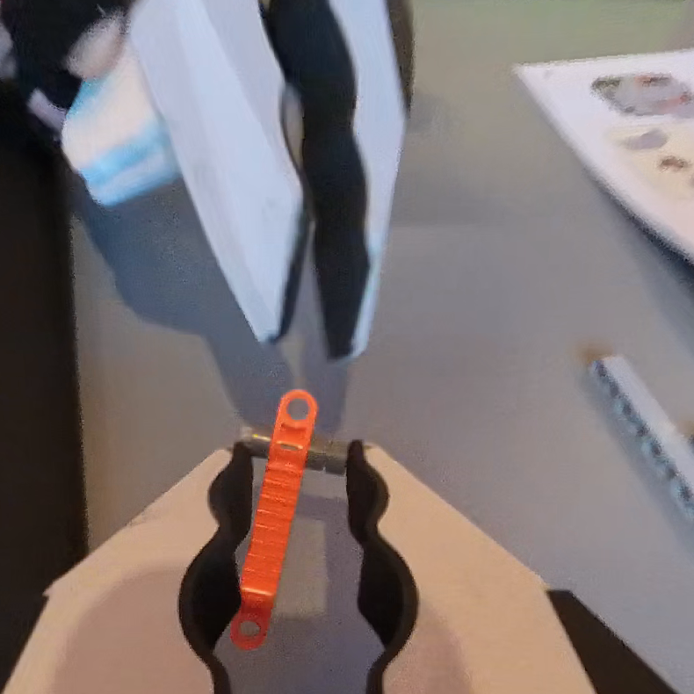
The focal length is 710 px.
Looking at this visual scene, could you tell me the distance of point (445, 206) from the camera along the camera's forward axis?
0.291 meters

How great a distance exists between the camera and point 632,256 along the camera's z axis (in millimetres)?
285

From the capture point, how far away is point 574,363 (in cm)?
24.5

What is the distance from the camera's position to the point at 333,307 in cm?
16.3

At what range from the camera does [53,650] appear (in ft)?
0.254

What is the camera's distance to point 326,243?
169mm
